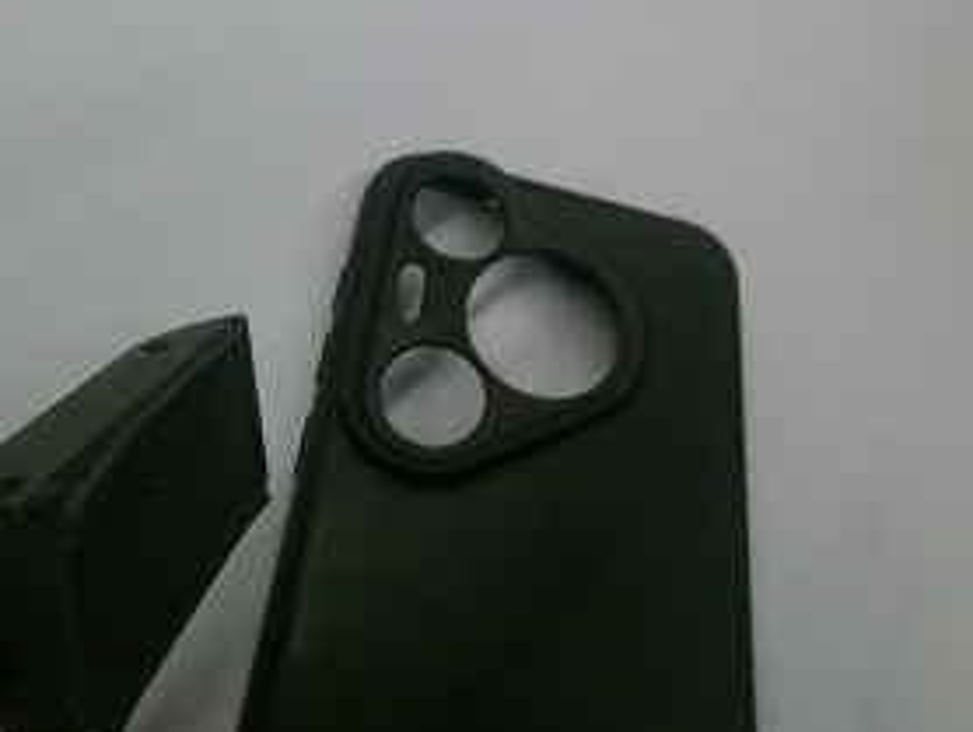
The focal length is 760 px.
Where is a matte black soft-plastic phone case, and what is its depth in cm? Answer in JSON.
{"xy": [512, 604], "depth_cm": 11.9}
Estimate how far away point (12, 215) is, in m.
0.129
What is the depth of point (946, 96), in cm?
22.8
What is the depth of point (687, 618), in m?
0.128
